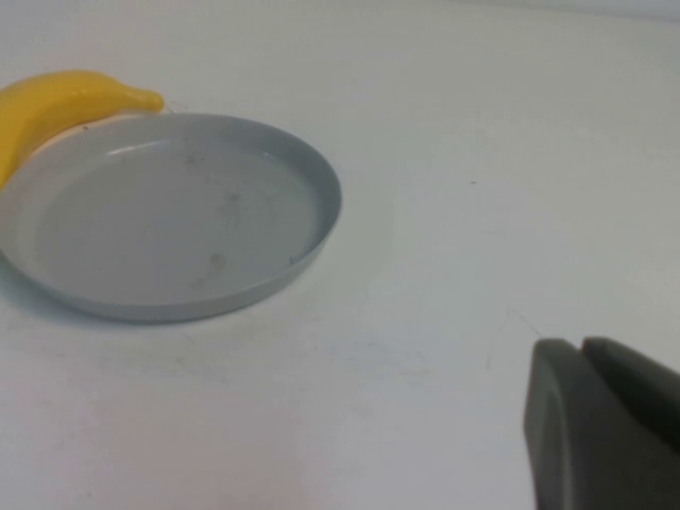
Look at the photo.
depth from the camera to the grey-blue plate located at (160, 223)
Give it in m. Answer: The depth is 0.356 m.
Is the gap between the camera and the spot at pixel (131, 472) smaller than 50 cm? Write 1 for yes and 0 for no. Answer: 1
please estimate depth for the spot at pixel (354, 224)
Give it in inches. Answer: The depth is 14.6 in.
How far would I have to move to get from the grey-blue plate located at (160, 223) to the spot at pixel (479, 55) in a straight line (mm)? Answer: About 356 mm, straight-line.
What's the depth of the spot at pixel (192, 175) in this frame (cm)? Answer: The spot at pixel (192, 175) sits about 39.3 cm away.
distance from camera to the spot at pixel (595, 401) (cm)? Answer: Depth: 9.1 cm.
